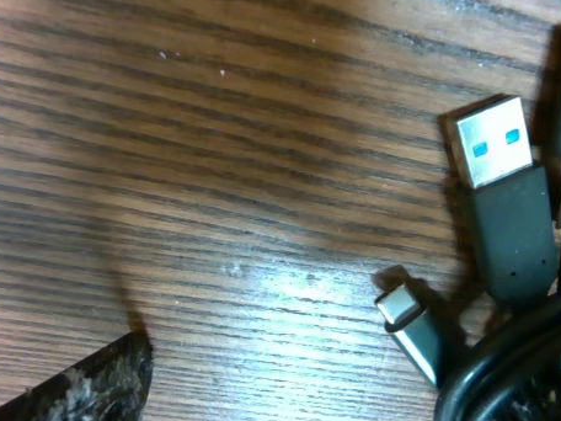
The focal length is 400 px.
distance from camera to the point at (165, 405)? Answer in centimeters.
Approximately 10.9 cm.
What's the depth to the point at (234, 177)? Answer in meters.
The depth is 0.078 m.
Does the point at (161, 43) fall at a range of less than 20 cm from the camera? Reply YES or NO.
YES
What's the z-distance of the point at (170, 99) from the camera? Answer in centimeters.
The depth is 7.2 cm.
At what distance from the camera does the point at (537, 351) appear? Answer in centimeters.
It's 7.3 cm away.
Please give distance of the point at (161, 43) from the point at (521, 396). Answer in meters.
~0.093 m
